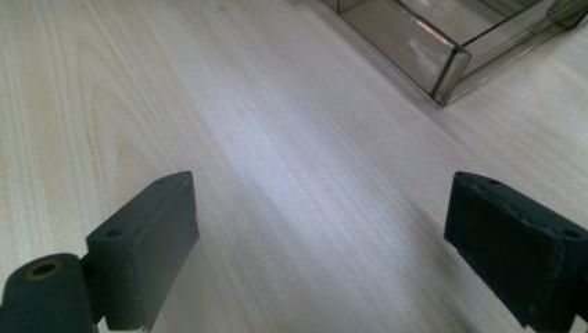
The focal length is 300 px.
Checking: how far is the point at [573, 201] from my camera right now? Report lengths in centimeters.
Around 10.9cm

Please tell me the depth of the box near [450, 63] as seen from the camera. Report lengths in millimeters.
Around 114mm

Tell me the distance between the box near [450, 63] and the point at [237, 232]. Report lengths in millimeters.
Around 102mm

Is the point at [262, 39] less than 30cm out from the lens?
Yes

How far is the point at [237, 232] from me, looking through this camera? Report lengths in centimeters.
Around 11.0cm

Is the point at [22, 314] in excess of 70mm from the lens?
No

